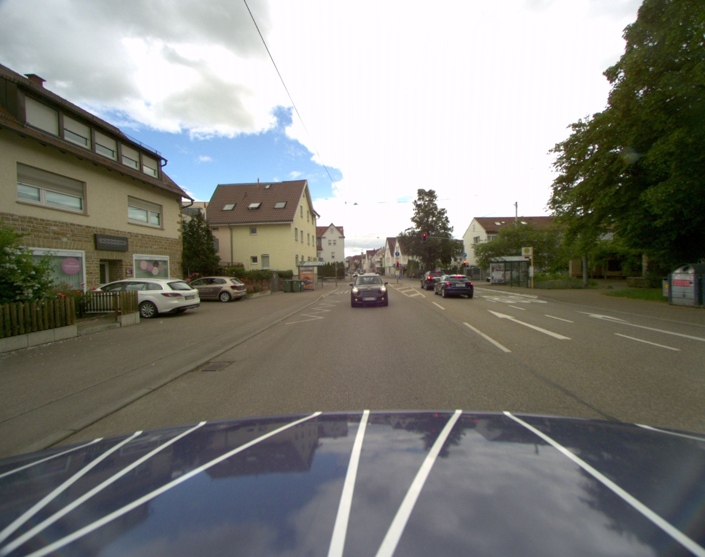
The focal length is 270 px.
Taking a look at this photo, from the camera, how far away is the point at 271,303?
1602 cm

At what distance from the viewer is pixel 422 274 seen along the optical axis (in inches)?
2369

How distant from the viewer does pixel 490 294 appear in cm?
2193

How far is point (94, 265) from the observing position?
13130mm

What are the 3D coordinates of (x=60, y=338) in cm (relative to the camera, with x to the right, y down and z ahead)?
(-705, 144, 705)

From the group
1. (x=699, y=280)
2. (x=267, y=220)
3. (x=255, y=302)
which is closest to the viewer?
(x=699, y=280)

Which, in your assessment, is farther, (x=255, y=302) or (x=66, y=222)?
(x=255, y=302)

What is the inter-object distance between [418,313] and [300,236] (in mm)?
22028

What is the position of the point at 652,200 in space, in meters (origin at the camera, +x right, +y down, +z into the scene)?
(12.38, -3.22, 10.51)

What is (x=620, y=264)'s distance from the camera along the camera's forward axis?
32.2 m

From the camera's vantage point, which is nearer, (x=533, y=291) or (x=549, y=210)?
(x=549, y=210)

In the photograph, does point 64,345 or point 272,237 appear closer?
point 64,345

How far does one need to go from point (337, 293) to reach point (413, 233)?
3000 cm

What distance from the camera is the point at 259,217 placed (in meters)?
28.5

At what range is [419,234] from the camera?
2080 inches

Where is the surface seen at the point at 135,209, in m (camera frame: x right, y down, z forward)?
(-14.01, -4.46, 18.45)

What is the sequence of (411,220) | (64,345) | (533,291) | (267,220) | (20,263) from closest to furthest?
(20,263) < (64,345) < (533,291) < (267,220) < (411,220)

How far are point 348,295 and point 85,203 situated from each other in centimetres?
1522

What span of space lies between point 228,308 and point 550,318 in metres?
14.3

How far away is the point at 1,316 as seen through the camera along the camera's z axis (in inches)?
238

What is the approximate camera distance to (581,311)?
1148 centimetres

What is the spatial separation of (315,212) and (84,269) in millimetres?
25781

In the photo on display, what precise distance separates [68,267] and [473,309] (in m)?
17.7
